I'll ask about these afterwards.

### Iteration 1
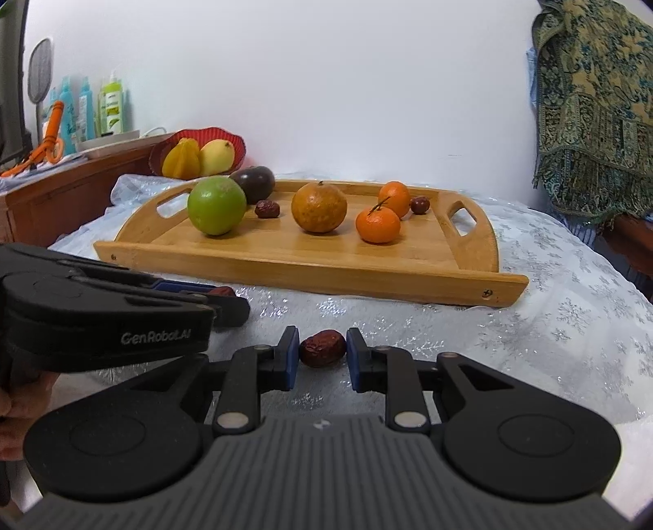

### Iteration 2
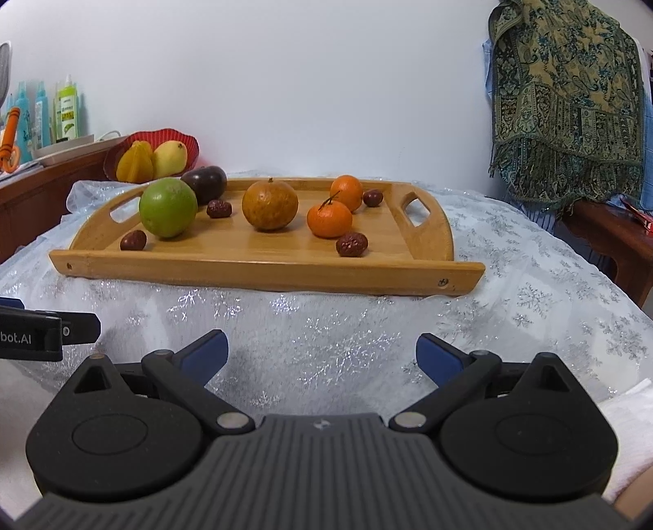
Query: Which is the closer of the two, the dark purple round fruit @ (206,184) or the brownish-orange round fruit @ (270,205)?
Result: the brownish-orange round fruit
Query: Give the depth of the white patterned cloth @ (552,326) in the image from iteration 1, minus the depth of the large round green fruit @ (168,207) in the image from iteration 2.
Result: -2.7 inches
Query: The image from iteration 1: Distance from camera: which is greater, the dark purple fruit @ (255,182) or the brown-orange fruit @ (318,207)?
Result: the dark purple fruit
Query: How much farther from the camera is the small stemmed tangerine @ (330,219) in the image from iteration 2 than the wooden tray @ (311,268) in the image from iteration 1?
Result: 2.2 inches
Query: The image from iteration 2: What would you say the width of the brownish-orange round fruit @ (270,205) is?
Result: 2.1 inches
